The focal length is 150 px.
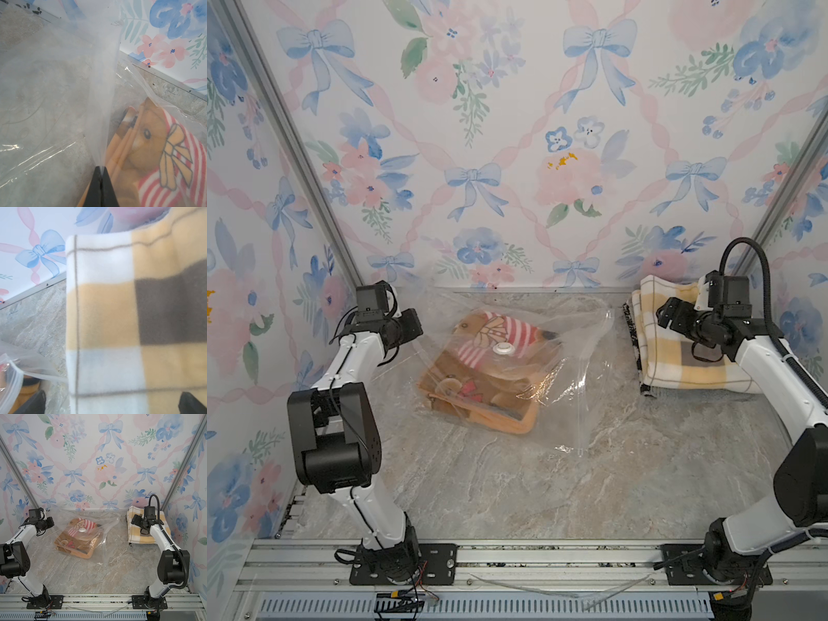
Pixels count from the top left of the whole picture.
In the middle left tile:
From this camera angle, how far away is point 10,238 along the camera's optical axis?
363 mm

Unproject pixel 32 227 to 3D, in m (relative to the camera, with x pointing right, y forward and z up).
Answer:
(-0.155, 0.347, 0.170)

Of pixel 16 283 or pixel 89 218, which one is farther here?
pixel 16 283

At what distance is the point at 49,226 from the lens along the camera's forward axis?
1.145 feet

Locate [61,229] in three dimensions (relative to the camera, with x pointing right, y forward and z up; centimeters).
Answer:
(-9.4, 35.7, 17.4)

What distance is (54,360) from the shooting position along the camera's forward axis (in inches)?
14.61

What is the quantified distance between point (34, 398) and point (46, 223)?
351mm

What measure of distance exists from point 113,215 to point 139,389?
342 mm

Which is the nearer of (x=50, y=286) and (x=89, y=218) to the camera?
(x=89, y=218)

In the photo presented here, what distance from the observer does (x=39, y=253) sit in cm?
40.2

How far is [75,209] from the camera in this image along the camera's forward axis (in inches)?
12.75

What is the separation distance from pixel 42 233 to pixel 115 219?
0.172 metres

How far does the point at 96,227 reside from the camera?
1.179ft

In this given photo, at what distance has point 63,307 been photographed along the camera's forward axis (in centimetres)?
41.5

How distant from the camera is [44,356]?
0.388 m

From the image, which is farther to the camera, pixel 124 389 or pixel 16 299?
pixel 16 299

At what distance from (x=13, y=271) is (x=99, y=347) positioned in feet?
1.353
